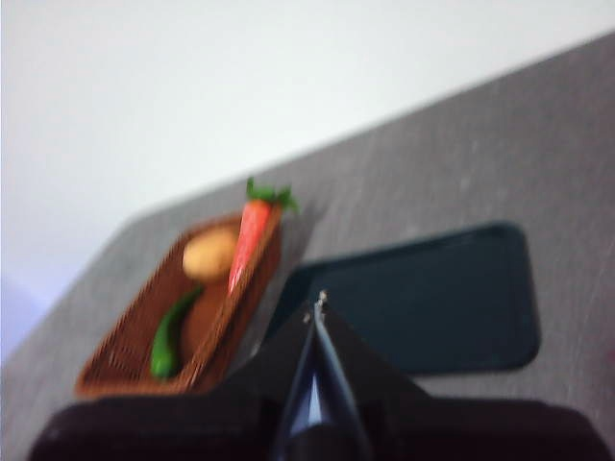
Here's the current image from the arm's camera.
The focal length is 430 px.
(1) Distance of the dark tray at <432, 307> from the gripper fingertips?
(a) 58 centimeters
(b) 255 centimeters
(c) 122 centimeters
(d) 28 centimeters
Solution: d
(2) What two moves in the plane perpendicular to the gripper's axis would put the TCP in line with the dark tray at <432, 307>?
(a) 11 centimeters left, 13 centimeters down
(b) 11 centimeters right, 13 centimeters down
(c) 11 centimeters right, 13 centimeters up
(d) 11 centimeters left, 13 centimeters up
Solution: b
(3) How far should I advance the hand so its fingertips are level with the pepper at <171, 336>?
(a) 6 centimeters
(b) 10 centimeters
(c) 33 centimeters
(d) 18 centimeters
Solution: c
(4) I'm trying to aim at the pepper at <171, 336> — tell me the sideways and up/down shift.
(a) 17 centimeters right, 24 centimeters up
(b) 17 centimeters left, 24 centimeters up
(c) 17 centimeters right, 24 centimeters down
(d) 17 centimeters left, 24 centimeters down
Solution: d
